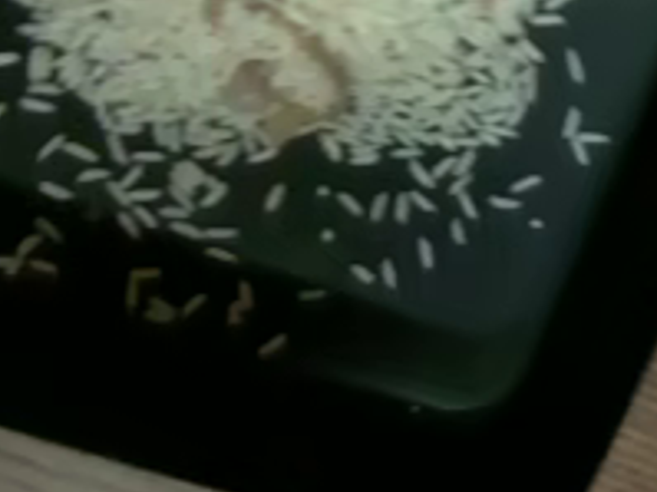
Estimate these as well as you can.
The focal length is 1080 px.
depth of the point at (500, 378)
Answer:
The depth is 23.9 cm.
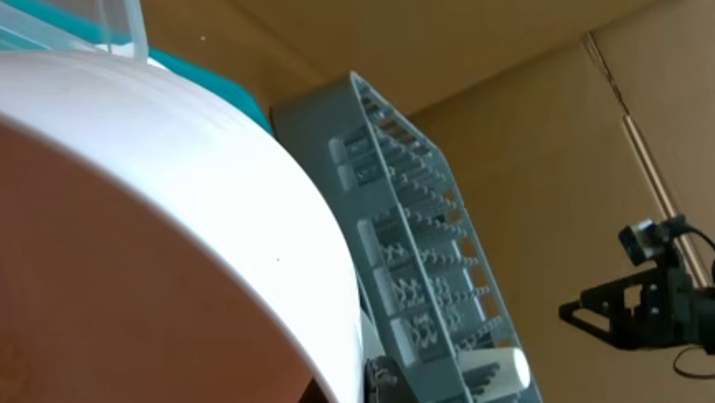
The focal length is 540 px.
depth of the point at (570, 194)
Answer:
The depth is 109.2 cm.
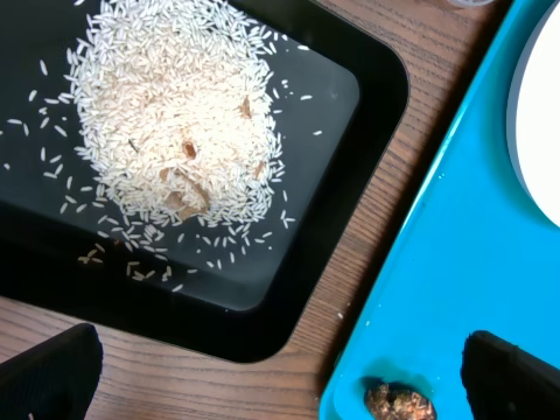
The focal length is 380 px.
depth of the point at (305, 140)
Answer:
The depth is 22.5 cm.
